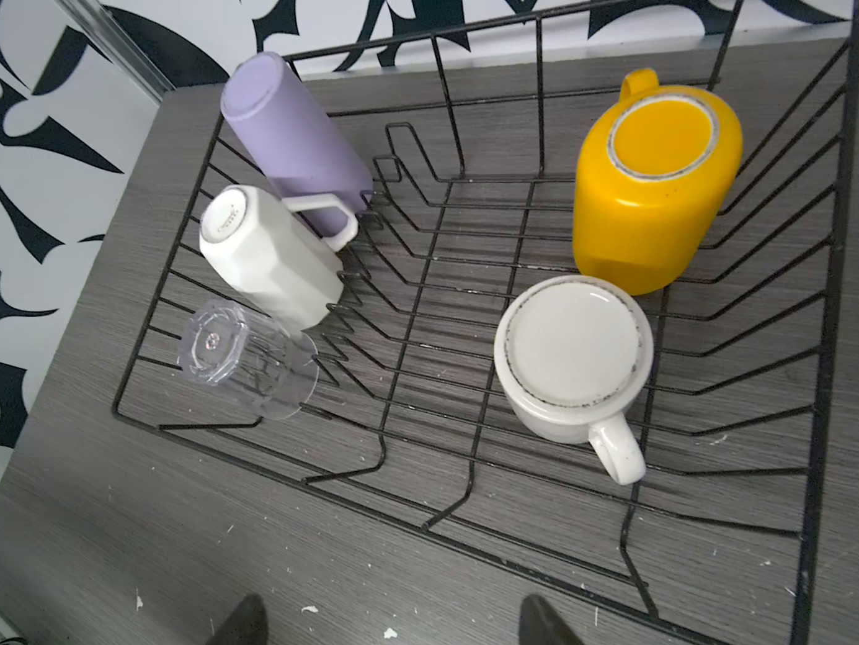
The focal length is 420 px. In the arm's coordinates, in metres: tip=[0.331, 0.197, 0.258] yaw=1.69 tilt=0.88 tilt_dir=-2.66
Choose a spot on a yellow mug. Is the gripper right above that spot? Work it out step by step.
Yellow mug: pixel (663, 148)
Spot straight below the gripper: (531, 560)
Error right in the image ~ 0.101 m
Error up in the image ~ 0.197 m
Image right, in the arm's axes = (cos(yaw), sin(yaw)) = (cos(1.69), sin(1.69)) = (-0.119, 0.993)
Image up, in the arm's axes = (-sin(yaw), cos(yaw)) = (-0.993, -0.119)
Move = error right * image right + error up * image up = 0.101 * (-0.119, 0.993) + 0.197 * (-0.993, -0.119) = (-0.208, 0.077) m
New position = tip + move = (0.331, 0.197) + (-0.208, 0.077) = (0.123, 0.274) m
Distance to move = sqrt((-0.208)**2 + 0.077**2) = 0.222 m
Lined up (within 0.02 m)? 0.222 >= 0.02, so no
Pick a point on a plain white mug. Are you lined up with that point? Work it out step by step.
Plain white mug: pixel (576, 332)
Spot straight below the gripper: (531, 560)
Error right in the image ~ 0.048 m
Error up in the image ~ 0.114 m
Image right, in the arm's axes = (cos(yaw), sin(yaw)) = (cos(1.69), sin(1.69)) = (-0.119, 0.993)
Image up, in the arm's axes = (-sin(yaw), cos(yaw)) = (-0.993, -0.119)
Move = error right * image right + error up * image up = 0.048 * (-0.119, 0.993) + 0.114 * (-0.993, -0.119) = (-0.119, 0.034) m
New position = tip + move = (0.331, 0.197) + (-0.119, 0.034) = (0.212, 0.231) m
Distance to move = sqrt((-0.119)**2 + 0.034**2) = 0.124 m
Lined up (within 0.02 m)? 0.124 >= 0.02, so no
